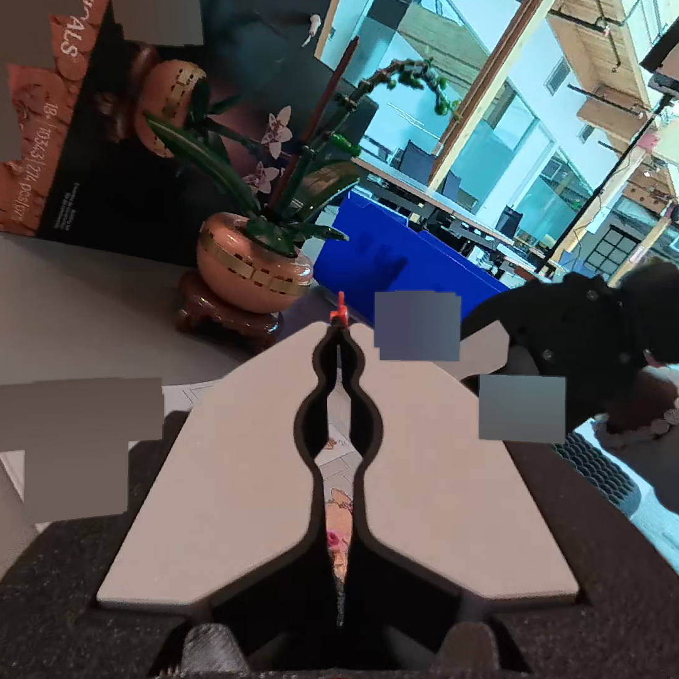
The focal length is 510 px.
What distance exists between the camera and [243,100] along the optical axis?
0.373 metres

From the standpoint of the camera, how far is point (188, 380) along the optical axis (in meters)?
0.292

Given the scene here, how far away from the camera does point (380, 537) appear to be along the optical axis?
7.0 cm

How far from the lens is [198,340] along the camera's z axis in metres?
0.337

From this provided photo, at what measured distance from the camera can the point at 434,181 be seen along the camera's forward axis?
4.916m

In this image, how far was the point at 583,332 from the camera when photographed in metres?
0.292

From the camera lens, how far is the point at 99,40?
29.5cm
